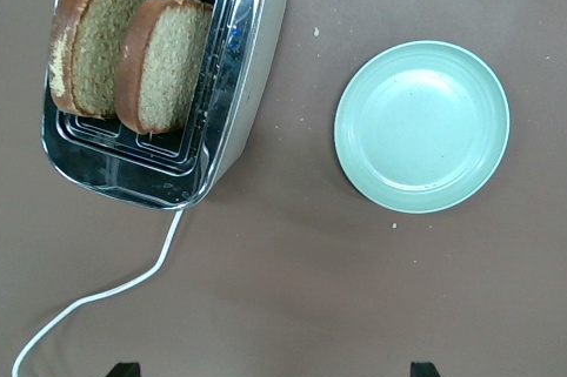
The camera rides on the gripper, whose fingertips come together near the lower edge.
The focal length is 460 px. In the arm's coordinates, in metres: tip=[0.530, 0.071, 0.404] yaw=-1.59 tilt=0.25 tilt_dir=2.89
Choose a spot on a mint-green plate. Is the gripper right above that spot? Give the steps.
Mint-green plate: at (421, 127)
Going straight down, the gripper lands at: (316, 139)
Offset right in the image: about 0.124 m
Offset up in the image: about 0.014 m
Image right, in the arm's axes = (cos(yaw), sin(yaw)) = (cos(-1.59), sin(-1.59)) = (-0.019, -1.000)
Image up, in the arm's axes = (-sin(yaw), cos(yaw)) = (1.000, -0.019)
Move = offset right * image right + offset up * image up = 0.124 * (-0.019, -1.000) + 0.014 * (1.000, -0.019) = (0.012, -0.124) m
New position = tip + move = (0.530, 0.071) + (0.012, -0.124) = (0.542, -0.053) m
Length of the move = sqrt(0.012^2 + (-0.124)^2) = 0.125 m
Lined up (within 0.02 m)? 0.125 >= 0.02, so no
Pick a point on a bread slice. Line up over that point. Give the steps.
Bread slice: at (97, 7)
Going straight down, the gripper lands at: (316, 139)
Offset right in the image: about -0.146 m
Offset up in the image: about 0.137 m
Image right, in the arm's axes = (cos(yaw), sin(yaw)) = (cos(-1.59), sin(-1.59)) = (-0.019, -1.000)
Image up, in the arm's axes = (-sin(yaw), cos(yaw)) = (1.000, -0.019)
Move = offset right * image right + offset up * image up = -0.146 * (-0.019, -1.000) + 0.137 * (1.000, -0.019) = (0.140, 0.143) m
New position = tip + move = (0.530, 0.071) + (0.140, 0.143) = (0.670, 0.214) m
Length of the move = sqrt(0.140^2 + 0.143^2) = 0.200 m
Already lined up (within 0.02 m)? 0.200 >= 0.02, so no
